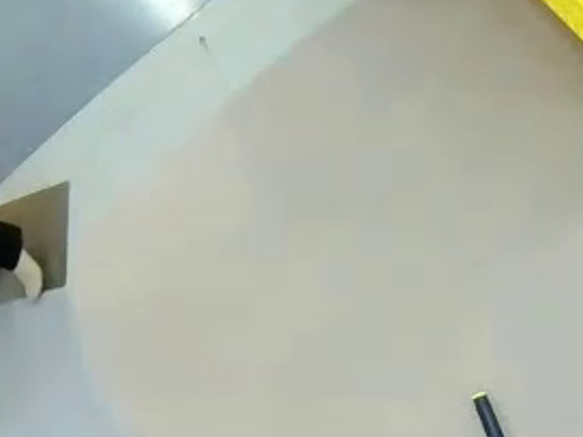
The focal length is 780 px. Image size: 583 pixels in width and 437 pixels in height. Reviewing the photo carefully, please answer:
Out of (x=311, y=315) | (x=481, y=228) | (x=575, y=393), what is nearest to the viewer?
(x=575, y=393)

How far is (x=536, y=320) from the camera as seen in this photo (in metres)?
0.472

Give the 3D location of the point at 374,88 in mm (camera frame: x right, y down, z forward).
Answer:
(61, -98, 580)

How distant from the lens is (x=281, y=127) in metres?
0.609

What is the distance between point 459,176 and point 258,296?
17.1 centimetres

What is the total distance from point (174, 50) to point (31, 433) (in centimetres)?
102.5

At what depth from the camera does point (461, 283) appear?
50.3 centimetres

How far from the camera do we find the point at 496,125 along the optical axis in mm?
525

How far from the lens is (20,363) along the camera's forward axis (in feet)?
6.176

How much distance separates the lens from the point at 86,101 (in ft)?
6.826

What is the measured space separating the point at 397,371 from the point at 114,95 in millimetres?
1678

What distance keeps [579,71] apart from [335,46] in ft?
0.645

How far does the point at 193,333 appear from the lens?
0.590 m

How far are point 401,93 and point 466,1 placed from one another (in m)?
0.089

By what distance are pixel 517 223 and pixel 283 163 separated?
18.9 centimetres

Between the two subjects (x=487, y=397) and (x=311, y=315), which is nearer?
(x=487, y=397)

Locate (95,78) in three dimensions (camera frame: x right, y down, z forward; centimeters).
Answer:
(-55.0, -38.4, 209.3)

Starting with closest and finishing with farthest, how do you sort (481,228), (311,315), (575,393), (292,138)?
(575,393) < (481,228) < (311,315) < (292,138)

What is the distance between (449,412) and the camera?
0.481 m

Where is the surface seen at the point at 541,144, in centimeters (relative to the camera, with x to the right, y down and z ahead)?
(16.8, -5.1, 50.6)

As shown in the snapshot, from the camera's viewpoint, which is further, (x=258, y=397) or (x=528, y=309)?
(x=258, y=397)

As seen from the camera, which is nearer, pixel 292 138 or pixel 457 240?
pixel 457 240

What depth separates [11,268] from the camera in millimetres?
1920
